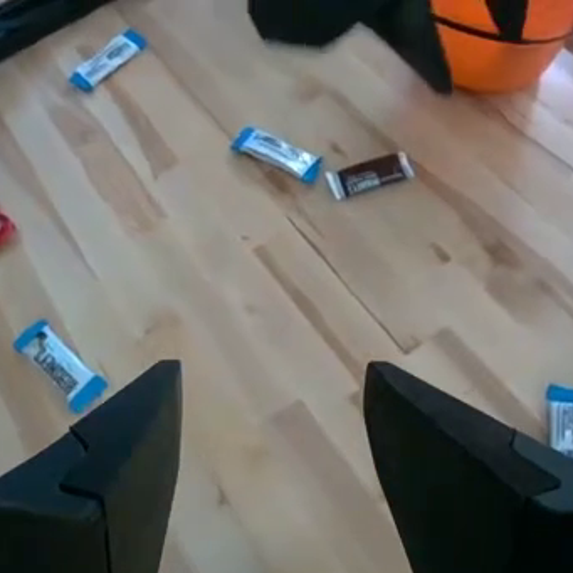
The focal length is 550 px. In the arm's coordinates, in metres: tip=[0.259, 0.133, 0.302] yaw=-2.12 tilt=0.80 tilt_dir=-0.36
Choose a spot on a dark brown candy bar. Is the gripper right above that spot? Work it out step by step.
Dark brown candy bar: at (390, 168)
Where the gripper would land: (331, 500)
Offset right in the picture ~ 0.073 m
Offset up in the picture ~ 0.289 m
Picture right, in the arm's axes = (cos(yaw), sin(yaw)) = (cos(-2.12), sin(-2.12)) = (-0.522, -0.853)
Picture up, in the arm's axes = (-sin(yaw), cos(yaw)) = (0.853, -0.522)
Move = offset right * picture right + offset up * picture up = 0.073 * (-0.522, -0.853) + 0.289 * (0.853, -0.522) = (0.208, -0.213) m
New position = tip + move = (0.259, 0.133) + (0.208, -0.213) = (0.467, -0.080) m
Length of the move = sqrt(0.208**2 + (-0.213)**2) = 0.298 m
Lined up (within 0.02 m)? 0.298 >= 0.02, so no
